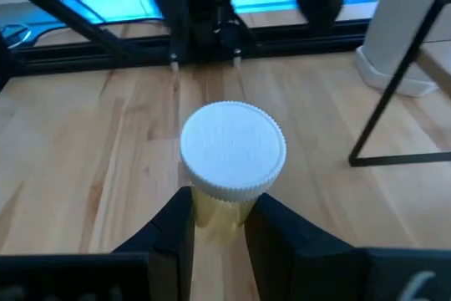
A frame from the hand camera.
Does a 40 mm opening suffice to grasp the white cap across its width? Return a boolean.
true
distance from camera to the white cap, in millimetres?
64
